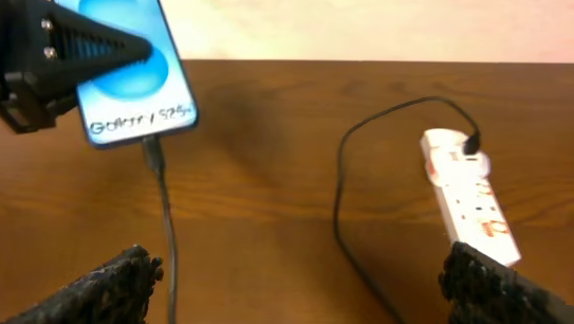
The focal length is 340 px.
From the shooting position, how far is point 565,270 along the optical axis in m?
0.380

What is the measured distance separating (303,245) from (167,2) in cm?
45.9

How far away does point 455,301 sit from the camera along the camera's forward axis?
0.303ft

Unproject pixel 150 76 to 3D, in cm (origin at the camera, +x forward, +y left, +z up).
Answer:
(24.2, 9.6, 6.0)

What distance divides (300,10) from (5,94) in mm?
482

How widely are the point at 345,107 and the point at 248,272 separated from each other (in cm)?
31.3

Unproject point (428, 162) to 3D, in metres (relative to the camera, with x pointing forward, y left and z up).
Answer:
(0.446, -0.186, -0.001)

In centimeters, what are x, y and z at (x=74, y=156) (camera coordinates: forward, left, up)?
(53.7, 33.2, 0.9)

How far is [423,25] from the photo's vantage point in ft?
1.987

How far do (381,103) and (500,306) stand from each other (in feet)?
1.744

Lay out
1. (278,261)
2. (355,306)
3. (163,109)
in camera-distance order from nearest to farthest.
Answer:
(163,109)
(355,306)
(278,261)

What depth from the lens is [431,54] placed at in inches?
25.53

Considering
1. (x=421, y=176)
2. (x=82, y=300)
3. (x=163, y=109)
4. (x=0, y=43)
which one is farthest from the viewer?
(x=421, y=176)

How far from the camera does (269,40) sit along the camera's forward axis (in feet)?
2.062

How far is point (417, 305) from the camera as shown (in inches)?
14.41

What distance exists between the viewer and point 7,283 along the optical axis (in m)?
0.409

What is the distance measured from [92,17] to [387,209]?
1.226 feet

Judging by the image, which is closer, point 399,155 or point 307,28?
point 399,155

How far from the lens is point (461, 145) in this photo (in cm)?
43.6

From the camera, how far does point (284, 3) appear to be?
57.6 centimetres

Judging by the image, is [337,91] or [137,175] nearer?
[137,175]

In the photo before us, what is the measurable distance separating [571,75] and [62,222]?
33.59 inches

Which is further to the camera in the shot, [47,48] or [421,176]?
[421,176]
